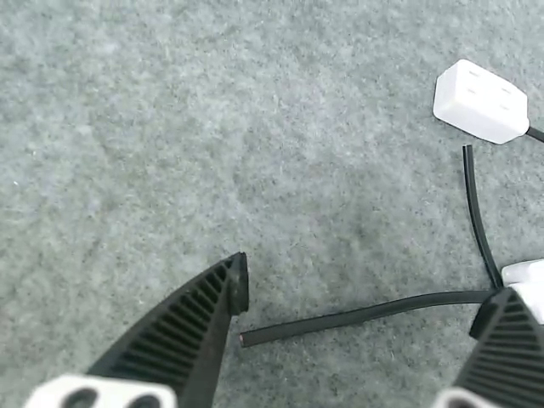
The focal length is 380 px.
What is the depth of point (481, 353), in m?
0.097
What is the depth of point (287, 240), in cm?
16.3
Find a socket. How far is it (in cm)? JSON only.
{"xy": [480, 102], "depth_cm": 20.2}
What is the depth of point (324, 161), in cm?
18.1
